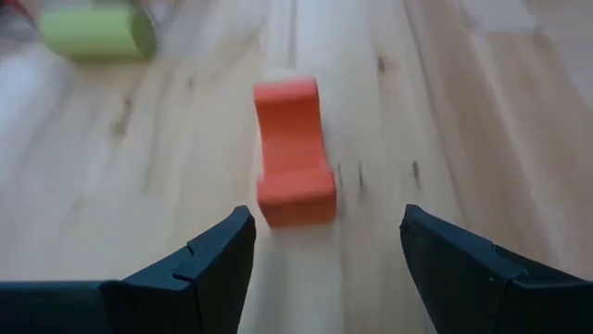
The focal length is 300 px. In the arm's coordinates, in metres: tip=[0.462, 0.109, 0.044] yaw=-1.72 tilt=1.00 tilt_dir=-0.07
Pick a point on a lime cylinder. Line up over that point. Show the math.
Lime cylinder: pixel (94, 32)
Spot straight below the gripper: (330, 248)
Offset right in the picture ~ -0.137 m
Offset up in the picture ~ 0.130 m
Picture right, in the arm's axes = (cos(yaw), sin(yaw)) = (cos(-1.72), sin(-1.72)) = (-0.149, -0.989)
Picture up, in the arm's axes = (-sin(yaw), cos(yaw)) = (0.989, -0.149)
Move = offset right * picture right + offset up * picture up = -0.137 * (-0.149, -0.989) + 0.130 * (0.989, -0.149) = (0.149, 0.116) m
Target = tip + move = (0.462, 0.109) + (0.149, 0.116) = (0.611, 0.225) m
Length of the move = sqrt(0.149**2 + 0.116**2) = 0.189 m
Lined up already (within 0.02 m)? 0.189 >= 0.02, so no
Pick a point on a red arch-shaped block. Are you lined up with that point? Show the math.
Red arch-shaped block: pixel (295, 153)
Spot straight below the gripper: (330, 248)
Offset right in the picture ~ -0.013 m
Offset up in the picture ~ 0.037 m
Picture right, in the arm's axes = (cos(yaw), sin(yaw)) = (cos(-1.72), sin(-1.72)) = (-0.149, -0.989)
Picture up, in the arm's axes = (-sin(yaw), cos(yaw)) = (0.989, -0.149)
Move = offset right * picture right + offset up * picture up = -0.013 * (-0.149, -0.989) + 0.037 * (0.989, -0.149) = (0.039, 0.007) m
Target = tip + move = (0.462, 0.109) + (0.039, 0.007) = (0.501, 0.116) m
Length of the move = sqrt(0.039**2 + 0.007**2) = 0.040 m
Lined up (within 0.02 m)? 0.040 >= 0.02, so no
